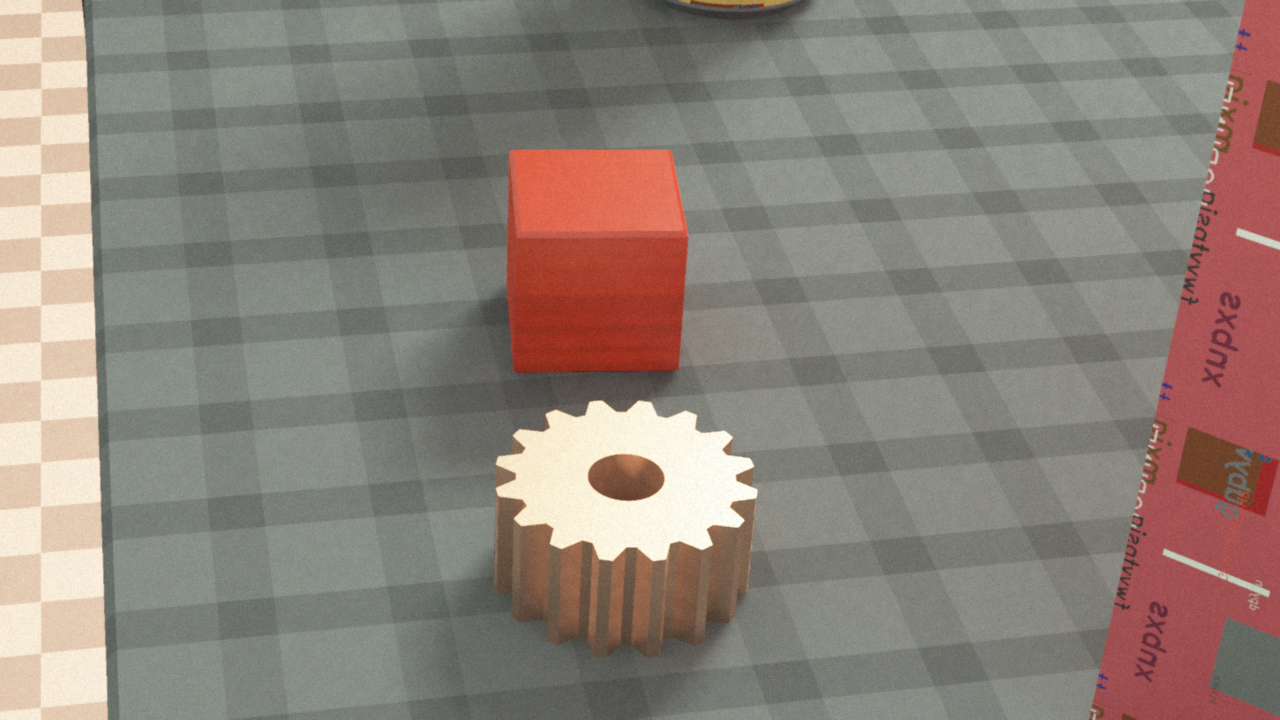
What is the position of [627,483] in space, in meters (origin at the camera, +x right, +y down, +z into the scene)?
(-0.002, 0.022, 0.410)

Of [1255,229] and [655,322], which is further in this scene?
[655,322]

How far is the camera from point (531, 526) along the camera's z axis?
38.9 cm

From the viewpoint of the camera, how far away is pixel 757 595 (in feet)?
1.344

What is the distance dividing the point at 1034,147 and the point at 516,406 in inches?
6.30

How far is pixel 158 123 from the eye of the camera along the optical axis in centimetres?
53.5

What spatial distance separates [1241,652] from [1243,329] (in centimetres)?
5.6

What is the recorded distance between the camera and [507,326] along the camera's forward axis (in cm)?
47.4

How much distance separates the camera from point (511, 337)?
466mm

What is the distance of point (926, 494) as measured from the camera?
0.436m

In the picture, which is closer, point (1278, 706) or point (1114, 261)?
point (1278, 706)

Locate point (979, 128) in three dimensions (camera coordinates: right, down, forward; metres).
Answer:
(0.080, -0.054, 0.552)

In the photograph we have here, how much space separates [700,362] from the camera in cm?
46.7

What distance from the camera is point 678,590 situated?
39.3 centimetres

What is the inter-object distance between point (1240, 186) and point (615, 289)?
155 millimetres

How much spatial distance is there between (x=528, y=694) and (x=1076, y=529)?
0.110 meters

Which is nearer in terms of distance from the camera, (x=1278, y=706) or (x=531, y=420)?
(x=1278, y=706)

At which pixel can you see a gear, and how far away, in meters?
[623, 528], 0.389 meters
